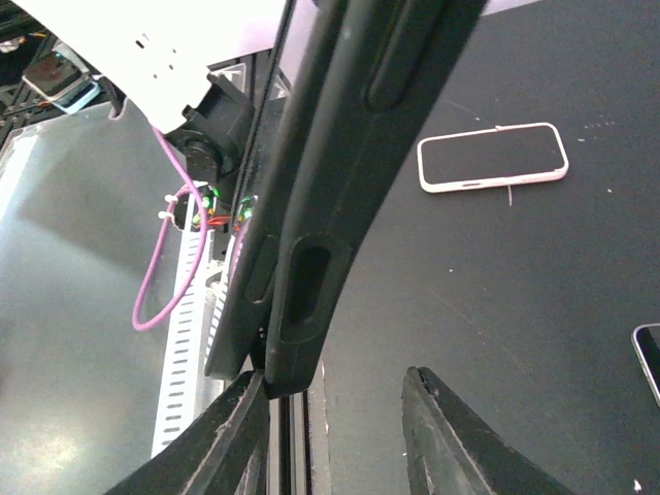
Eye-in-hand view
I want the one farther from the camera, the case seen at x=345, y=165 or the surface at x=19, y=106. surface at x=19, y=106
